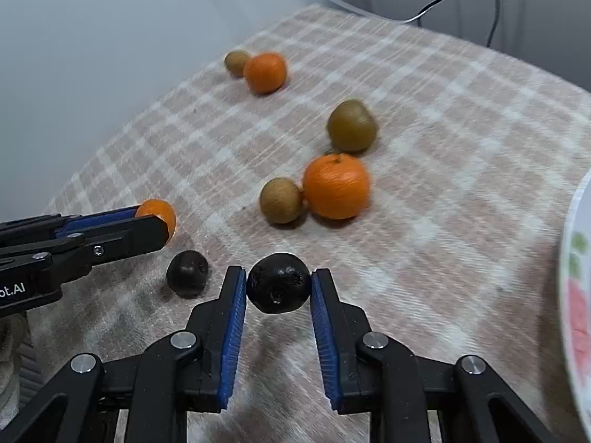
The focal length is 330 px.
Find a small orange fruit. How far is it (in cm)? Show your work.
Position in the image: (335, 183)
Edge pixels: (303, 189), (369, 184)
Span in the image = √((369 - 303)² + (189 - 184)²) = 66 px
Real span ≈ 3.5 cm
Distance from the camera = focal length · real span / span in the image = 330 · 3.5 / 66 = 17.5 cm
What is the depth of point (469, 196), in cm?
16.0
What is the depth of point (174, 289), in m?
0.170
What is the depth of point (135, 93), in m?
0.326
